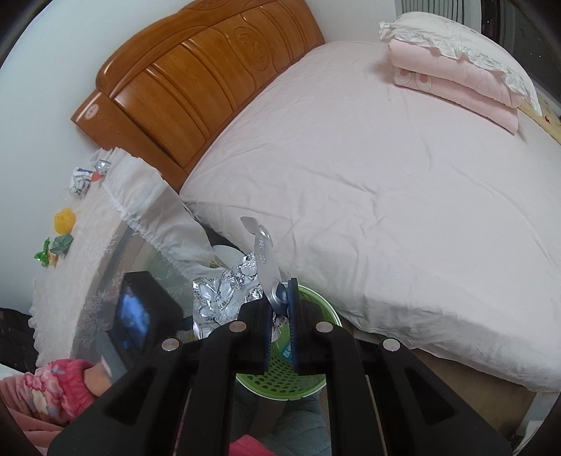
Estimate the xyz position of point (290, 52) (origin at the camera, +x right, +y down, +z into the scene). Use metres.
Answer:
(0.062, -0.979, 0.892)

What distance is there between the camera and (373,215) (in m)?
0.49

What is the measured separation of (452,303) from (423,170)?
0.37 meters

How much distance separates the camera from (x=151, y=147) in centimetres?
62.1

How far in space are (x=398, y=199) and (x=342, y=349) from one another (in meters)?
0.52

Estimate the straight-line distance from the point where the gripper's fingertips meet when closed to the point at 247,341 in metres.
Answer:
0.06

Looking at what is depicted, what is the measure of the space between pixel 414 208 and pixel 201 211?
0.63 m

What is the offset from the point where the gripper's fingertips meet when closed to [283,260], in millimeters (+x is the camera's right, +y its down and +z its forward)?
(10, 36, 407)

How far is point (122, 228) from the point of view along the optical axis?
0.897 ft

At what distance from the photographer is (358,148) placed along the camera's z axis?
1.931 ft

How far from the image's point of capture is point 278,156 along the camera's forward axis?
0.65 m

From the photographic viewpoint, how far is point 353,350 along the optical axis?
0.06 meters

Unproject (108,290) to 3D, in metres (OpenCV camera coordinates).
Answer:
(-0.287, 0.100, 0.271)

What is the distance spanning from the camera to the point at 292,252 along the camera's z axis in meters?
0.53

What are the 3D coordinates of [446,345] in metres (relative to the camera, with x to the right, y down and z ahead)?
(0.417, 0.284, 0.359)

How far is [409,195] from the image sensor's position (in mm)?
483

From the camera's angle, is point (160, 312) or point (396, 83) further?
point (396, 83)

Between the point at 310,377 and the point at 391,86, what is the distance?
1.09 meters

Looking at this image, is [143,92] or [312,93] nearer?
[143,92]

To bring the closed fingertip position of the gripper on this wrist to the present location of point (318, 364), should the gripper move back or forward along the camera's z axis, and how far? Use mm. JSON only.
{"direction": "back", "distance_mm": 65}

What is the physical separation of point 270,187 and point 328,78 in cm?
66.3

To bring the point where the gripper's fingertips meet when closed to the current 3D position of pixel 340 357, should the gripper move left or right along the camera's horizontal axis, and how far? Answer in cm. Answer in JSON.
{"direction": "right", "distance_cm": 1.9}

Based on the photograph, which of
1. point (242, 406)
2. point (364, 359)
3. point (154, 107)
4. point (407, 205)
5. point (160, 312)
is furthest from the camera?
point (242, 406)

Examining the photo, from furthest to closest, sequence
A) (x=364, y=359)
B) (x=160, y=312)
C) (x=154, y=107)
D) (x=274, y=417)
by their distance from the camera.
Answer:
(x=274, y=417) → (x=154, y=107) → (x=160, y=312) → (x=364, y=359)

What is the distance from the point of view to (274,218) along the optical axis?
567 mm

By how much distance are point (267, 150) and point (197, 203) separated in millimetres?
293

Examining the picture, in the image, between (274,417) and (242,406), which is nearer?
(242,406)
